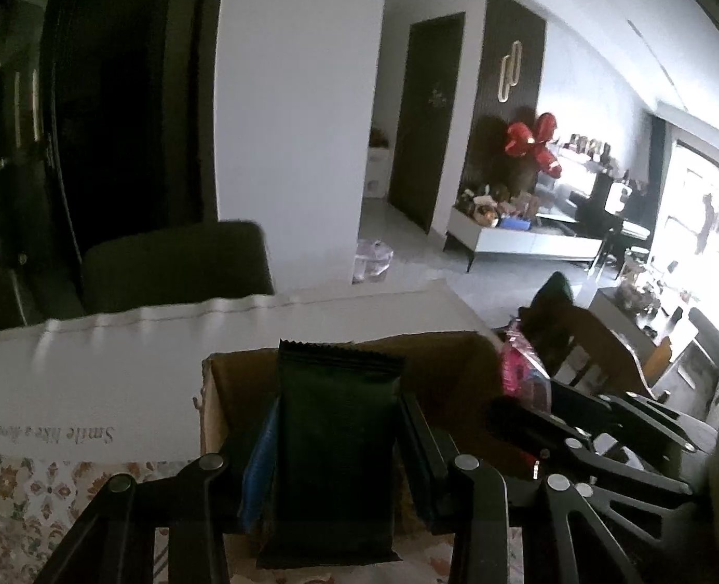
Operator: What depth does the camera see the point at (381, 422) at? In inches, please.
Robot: approx. 4.3 in
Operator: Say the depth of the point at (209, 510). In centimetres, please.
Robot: approx. 5.4 cm
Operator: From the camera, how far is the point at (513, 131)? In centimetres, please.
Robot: approx. 204.0 cm
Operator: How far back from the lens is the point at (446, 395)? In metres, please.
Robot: approx. 0.305 m
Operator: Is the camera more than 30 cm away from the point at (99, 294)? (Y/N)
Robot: Y
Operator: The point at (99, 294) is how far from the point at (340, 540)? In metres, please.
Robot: approx. 0.579 m
